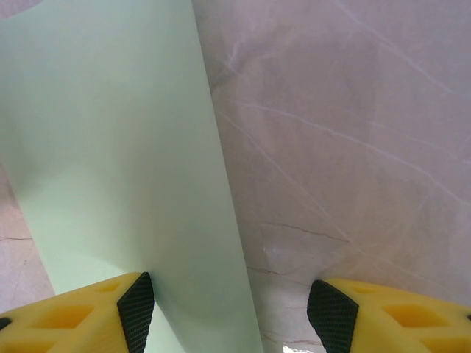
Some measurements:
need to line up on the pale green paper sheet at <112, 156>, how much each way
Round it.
4 cm left, 4 cm up
